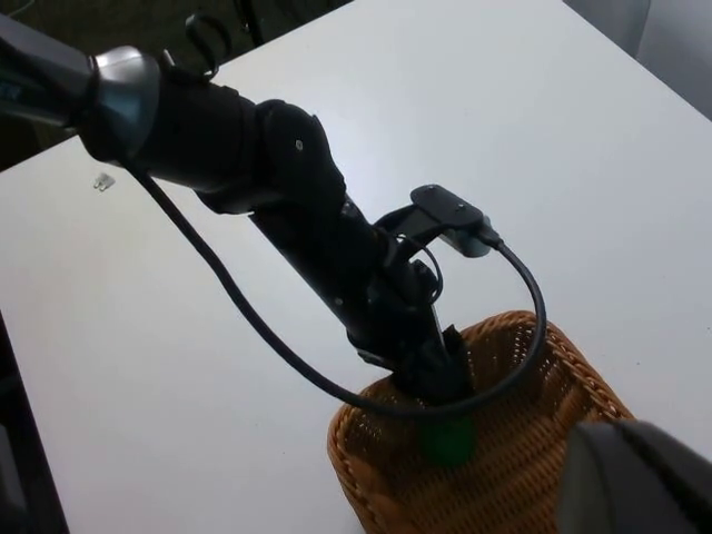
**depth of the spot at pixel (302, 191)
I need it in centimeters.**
The spot at pixel (302, 191) is at a depth of 36.1 centimeters.

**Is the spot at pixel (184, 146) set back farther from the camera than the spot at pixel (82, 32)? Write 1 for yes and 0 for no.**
0

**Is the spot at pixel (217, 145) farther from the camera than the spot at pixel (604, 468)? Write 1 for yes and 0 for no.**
1

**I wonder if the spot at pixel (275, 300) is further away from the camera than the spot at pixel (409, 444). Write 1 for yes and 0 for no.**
1

